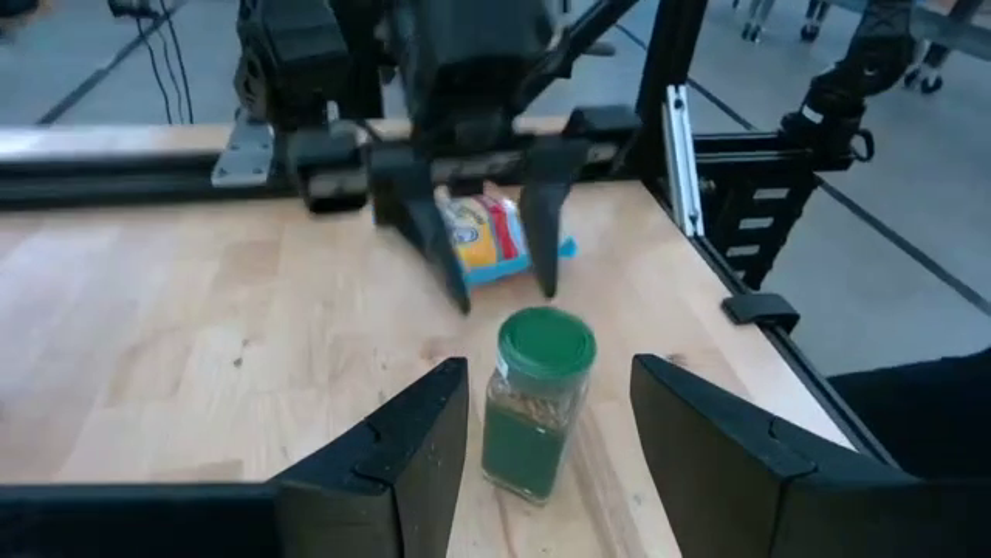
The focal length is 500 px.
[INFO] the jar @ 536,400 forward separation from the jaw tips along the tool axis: 9.6 cm
